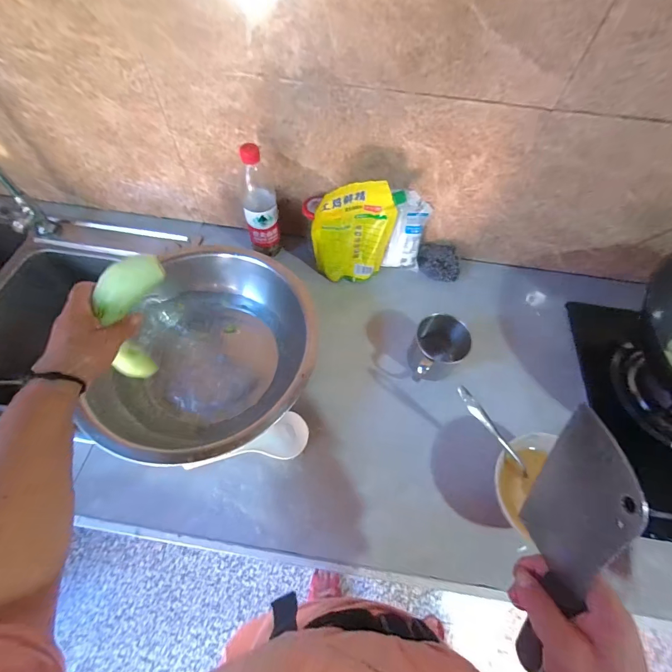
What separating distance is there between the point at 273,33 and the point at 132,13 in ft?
0.629

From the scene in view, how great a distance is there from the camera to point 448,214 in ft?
2.100

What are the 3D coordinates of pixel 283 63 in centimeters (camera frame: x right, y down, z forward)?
(-7.4, -38.4, 46.8)

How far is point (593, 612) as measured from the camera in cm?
23.0

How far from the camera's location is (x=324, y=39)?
1.445 feet

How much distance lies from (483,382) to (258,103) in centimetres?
59.9

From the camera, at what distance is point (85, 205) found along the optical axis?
77.9 centimetres

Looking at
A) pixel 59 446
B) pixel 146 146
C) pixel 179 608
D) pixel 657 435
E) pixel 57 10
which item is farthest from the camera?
pixel 179 608

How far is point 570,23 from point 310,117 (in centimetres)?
34.6

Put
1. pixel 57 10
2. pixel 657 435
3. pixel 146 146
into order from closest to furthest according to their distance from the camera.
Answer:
pixel 57 10, pixel 657 435, pixel 146 146

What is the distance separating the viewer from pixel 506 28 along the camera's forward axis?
15.97 inches

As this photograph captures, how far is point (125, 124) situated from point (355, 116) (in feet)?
1.327

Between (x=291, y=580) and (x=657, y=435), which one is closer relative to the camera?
(x=657, y=435)

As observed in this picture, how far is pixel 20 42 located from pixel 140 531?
0.731m

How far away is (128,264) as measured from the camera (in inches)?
13.97

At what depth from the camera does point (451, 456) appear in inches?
20.53

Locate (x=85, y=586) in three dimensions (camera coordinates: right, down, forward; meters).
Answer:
(-0.809, 0.809, 1.073)

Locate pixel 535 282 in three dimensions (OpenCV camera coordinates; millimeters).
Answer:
(430, -115, 715)

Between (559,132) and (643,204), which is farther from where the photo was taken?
(643,204)

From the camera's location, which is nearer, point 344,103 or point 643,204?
point 344,103

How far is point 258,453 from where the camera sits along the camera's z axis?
1.711 ft

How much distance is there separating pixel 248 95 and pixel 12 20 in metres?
0.337

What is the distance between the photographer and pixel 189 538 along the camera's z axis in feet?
1.538
